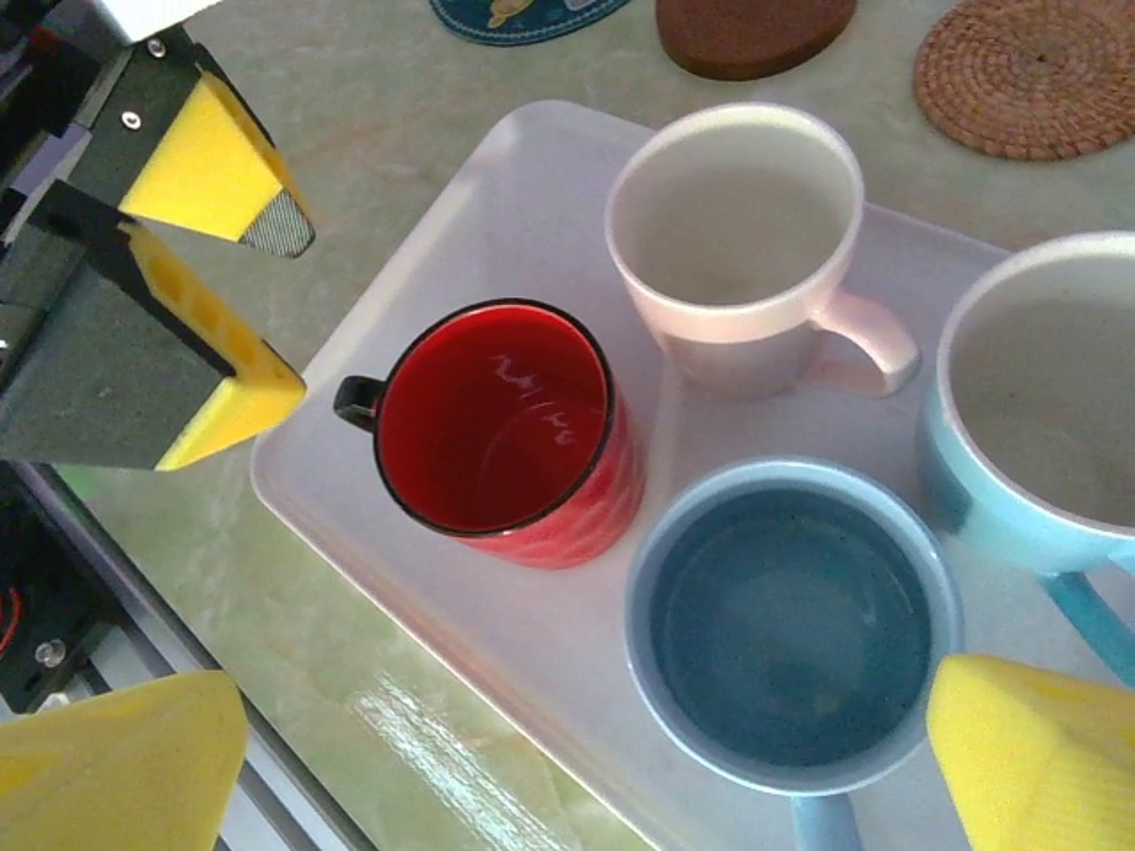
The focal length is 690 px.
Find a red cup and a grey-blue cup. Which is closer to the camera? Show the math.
Red cup: pixel (499, 421), depth ≈ 30.1 cm
Grey-blue cup: pixel (793, 610), depth ≈ 26.2 cm
Depths: 26.2 < 30.1
Answer: grey-blue cup
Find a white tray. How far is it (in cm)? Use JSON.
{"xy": [515, 229], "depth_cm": 37.3}
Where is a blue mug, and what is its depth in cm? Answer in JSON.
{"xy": [1025, 429], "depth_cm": 25.8}
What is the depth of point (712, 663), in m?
0.26
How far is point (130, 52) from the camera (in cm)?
20.6
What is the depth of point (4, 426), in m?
0.15
